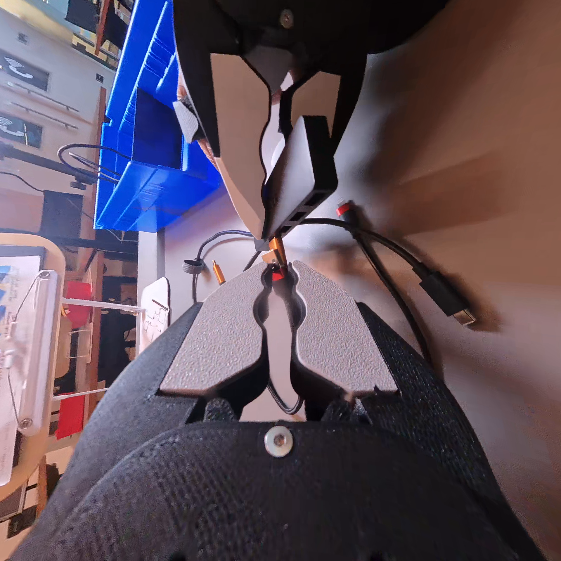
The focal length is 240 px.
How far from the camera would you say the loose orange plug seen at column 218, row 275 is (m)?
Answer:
0.26 m
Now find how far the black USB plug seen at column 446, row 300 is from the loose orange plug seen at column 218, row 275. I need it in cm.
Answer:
21 cm
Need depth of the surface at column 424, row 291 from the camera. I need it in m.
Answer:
0.12 m
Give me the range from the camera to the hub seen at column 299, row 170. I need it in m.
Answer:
0.10 m
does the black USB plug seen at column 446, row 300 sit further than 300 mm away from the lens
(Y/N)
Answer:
N
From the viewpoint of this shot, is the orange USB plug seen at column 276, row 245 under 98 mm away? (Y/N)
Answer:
N
